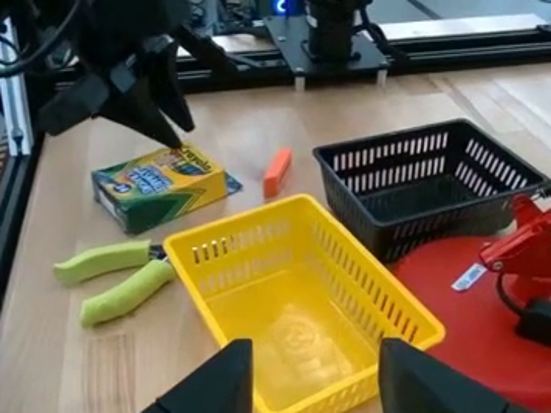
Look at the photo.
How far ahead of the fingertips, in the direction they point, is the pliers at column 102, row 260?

0.266 m

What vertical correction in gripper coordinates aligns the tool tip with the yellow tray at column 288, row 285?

down 0.083 m

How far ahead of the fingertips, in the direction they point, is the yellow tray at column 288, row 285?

0.253 m

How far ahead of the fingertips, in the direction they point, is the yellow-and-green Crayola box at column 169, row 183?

0.333 m

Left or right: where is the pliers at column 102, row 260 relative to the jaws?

left

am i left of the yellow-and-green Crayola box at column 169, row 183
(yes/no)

no

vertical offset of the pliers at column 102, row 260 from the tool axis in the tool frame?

down 0.068 m

